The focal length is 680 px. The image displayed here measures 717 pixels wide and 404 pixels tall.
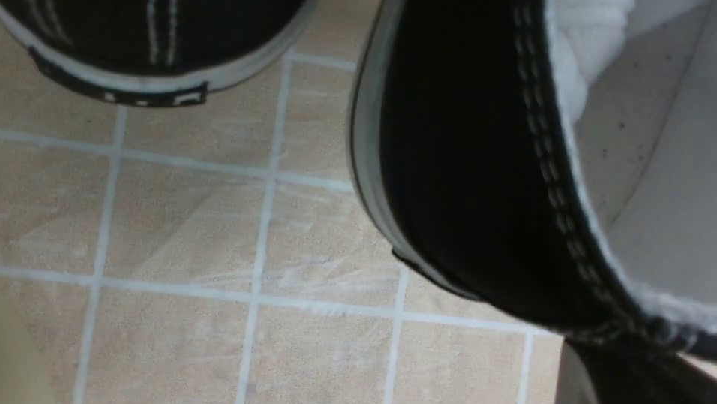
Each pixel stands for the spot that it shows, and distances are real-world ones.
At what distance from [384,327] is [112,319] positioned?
0.282 ft

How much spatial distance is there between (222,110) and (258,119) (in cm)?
1.2

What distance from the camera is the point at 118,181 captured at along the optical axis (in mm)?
205

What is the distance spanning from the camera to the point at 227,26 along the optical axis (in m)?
0.100

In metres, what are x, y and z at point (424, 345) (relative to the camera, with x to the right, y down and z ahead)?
(0.022, 0.048, 0.227)

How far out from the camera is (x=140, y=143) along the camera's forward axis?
0.207m

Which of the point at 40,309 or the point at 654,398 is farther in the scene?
the point at 40,309

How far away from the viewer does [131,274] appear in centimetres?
20.4

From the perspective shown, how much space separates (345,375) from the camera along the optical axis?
8.64 inches

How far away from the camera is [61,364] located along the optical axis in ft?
0.648

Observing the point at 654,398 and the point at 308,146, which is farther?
the point at 308,146

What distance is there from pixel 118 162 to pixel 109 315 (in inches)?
1.83

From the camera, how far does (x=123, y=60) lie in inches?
3.99

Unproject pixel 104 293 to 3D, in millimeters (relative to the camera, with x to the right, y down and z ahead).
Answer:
(-77, 28, 202)

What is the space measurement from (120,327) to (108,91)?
0.358ft

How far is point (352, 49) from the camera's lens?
22.6 centimetres
